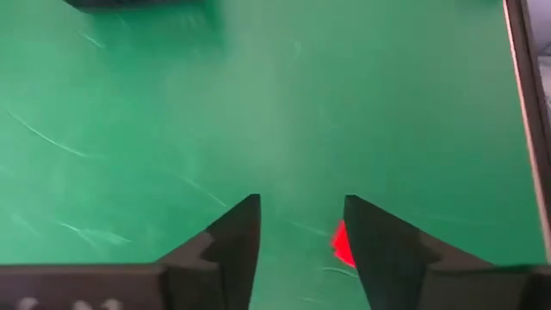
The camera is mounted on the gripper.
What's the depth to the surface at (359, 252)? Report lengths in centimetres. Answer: I'd estimate 8.9 cm.
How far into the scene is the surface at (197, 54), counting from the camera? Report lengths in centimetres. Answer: About 20.5 cm.
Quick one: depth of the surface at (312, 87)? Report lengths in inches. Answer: It's roughly 8.5 in from the lens.
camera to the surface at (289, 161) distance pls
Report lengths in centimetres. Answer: I'd estimate 20.6 cm.
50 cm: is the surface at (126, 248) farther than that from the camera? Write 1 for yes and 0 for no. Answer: 0
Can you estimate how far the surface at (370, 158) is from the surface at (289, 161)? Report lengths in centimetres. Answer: Approximately 6.4 cm.
